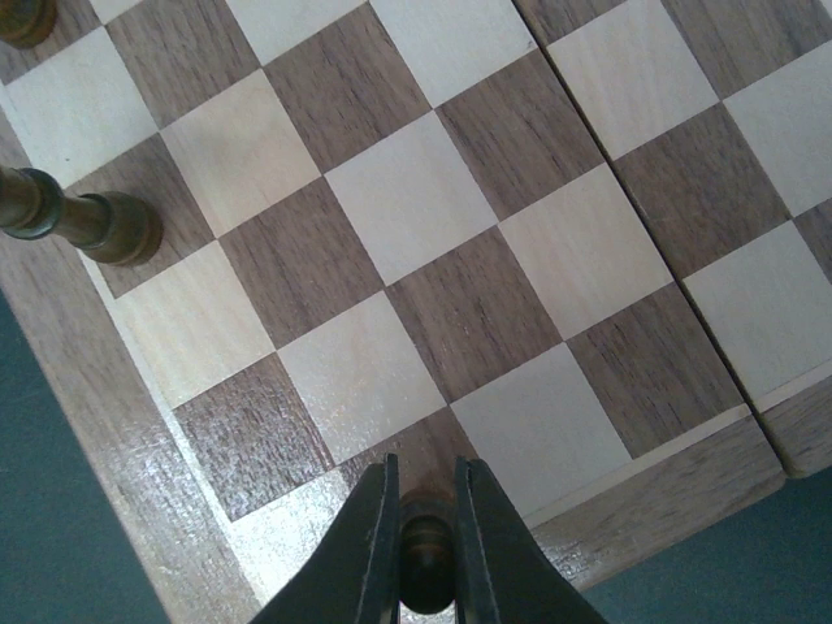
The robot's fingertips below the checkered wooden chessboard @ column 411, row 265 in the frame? Yes.
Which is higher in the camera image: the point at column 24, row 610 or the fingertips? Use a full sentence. In the camera image, the fingertips appear higher than the point at column 24, row 610.
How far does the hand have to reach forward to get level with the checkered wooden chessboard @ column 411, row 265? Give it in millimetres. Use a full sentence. The forward offset of the checkered wooden chessboard @ column 411, row 265 from the gripper's fingertips along the approach axis is 39 mm.
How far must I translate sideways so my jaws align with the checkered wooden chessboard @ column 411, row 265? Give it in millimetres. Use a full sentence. Compared with the fingertips, the checkered wooden chessboard @ column 411, row 265 sits off to the side by 3 mm to the left.
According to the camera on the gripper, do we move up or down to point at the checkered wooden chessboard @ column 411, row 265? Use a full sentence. The gripper, to aim squarely at the checkered wooden chessboard @ column 411, row 265, must move in the image up.
